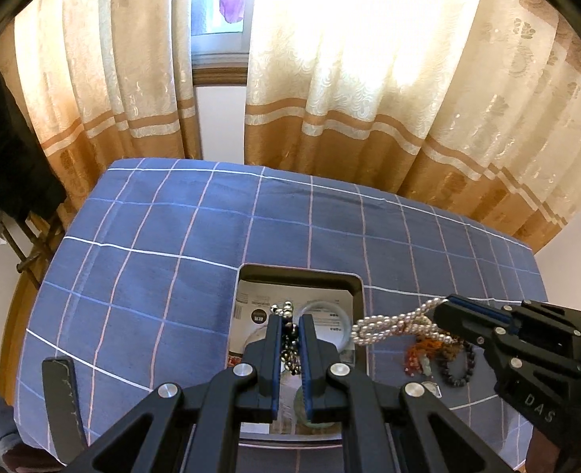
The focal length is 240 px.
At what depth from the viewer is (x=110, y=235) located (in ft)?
1.04

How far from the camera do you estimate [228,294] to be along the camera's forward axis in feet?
0.97

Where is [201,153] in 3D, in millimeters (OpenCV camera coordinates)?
(-335, -320, 844)

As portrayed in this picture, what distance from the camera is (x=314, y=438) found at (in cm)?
20.1

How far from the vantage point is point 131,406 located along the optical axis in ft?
0.61

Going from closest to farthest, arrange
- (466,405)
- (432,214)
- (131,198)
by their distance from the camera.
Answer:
(466,405) → (131,198) → (432,214)

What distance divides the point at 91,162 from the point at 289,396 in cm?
104.2

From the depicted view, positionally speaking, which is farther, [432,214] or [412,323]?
[432,214]

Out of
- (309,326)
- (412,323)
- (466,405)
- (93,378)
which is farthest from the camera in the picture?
(466,405)

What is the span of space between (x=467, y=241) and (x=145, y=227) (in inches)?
24.09

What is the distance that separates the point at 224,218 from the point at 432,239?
14.57 inches

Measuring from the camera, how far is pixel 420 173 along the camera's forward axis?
0.75m

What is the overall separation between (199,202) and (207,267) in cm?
12.0

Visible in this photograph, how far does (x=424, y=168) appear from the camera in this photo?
28.88 inches

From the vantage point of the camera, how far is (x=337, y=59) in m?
0.47

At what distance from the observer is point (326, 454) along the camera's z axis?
19.0cm

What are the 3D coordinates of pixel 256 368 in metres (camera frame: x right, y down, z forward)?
(-0.012, 0.047, 0.077)

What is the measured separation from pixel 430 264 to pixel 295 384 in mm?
298

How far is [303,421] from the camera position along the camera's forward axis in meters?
0.21

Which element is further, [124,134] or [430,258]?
[124,134]

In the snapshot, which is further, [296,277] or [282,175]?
[282,175]

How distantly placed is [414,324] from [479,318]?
0.06 metres

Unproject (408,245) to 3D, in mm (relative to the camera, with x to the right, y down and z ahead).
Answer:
(203, 12, 387)
